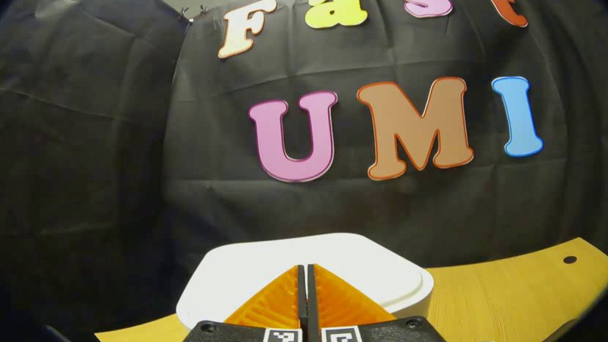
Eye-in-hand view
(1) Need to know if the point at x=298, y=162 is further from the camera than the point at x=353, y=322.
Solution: yes
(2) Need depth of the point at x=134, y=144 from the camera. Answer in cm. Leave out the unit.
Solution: 65.0
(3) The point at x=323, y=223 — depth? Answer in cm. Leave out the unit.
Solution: 69.2
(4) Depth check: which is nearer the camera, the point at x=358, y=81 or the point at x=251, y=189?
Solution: point at x=358, y=81
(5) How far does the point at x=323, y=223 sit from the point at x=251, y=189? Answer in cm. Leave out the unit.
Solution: 26.5
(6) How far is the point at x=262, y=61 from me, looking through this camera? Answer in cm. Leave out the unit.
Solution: 71.5
